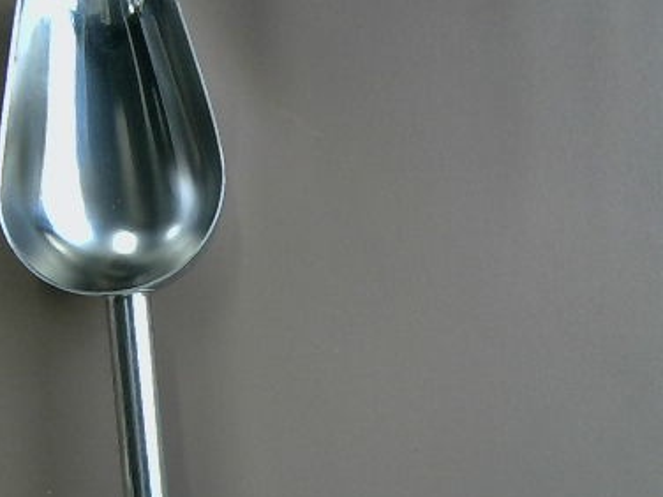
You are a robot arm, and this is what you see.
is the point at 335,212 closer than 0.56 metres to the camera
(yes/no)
Yes
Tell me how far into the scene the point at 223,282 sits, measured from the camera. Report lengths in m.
0.386
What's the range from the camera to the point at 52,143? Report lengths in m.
0.360
